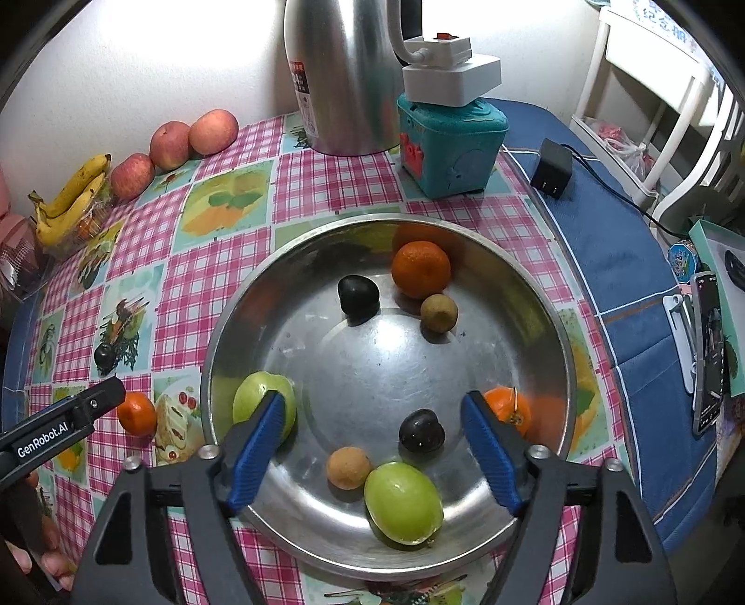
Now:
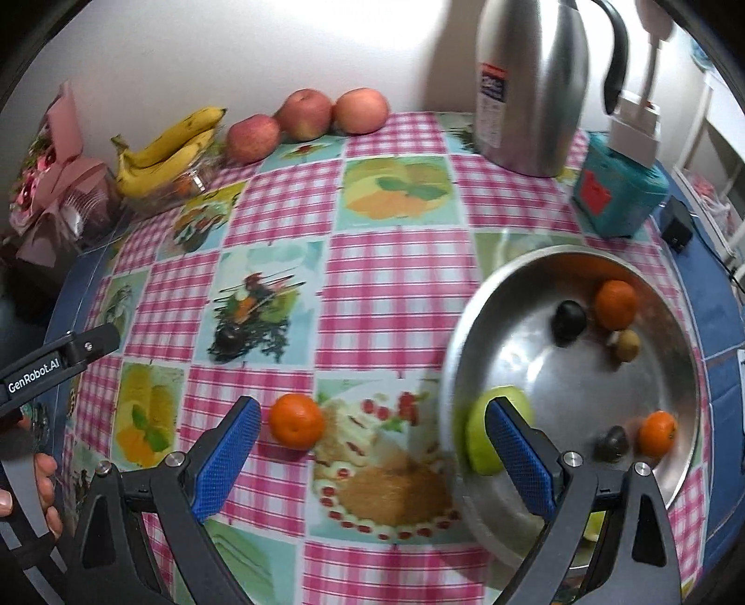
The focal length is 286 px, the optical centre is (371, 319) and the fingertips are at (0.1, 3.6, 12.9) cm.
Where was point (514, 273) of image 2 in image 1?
[279, 260]
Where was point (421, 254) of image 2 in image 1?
[228, 259]
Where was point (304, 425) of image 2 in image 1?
[134, 414]
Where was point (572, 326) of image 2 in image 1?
[355, 302]
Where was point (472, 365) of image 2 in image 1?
[239, 356]
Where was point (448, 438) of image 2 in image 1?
[210, 423]
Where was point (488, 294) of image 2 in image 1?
[247, 287]
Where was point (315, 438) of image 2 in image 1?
[149, 426]
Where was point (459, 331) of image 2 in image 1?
[220, 325]
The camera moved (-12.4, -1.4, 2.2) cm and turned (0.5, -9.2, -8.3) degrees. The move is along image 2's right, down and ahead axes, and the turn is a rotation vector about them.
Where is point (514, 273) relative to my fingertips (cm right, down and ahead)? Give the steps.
In image 1: (279, 260)
Lens distortion: too large to triangulate
Depth by eye ≈ 17.4 cm
Right of the camera ≈ 9.7 cm
Down from the camera ≈ -3.1 cm
Offset = (right, down, depth) - fingertips = (9.7, -3.1, 17.4) - (0.1, 3.6, 12.9) = (9.6, -6.7, 4.5) cm
Between the fingers? no
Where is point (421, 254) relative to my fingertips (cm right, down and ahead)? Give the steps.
In image 1: (228, 259)
Lens distortion: too large to triangulate
Depth by eye ≈ 22.9 cm
Right of the camera ≈ 4.1 cm
Down from the camera ≈ -5.4 cm
Offset = (right, down, depth) - fingertips = (4.1, -5.4, 22.9) - (0.1, 3.6, 12.9) = (4.0, -9.0, 10.0) cm
Between the fingers? no
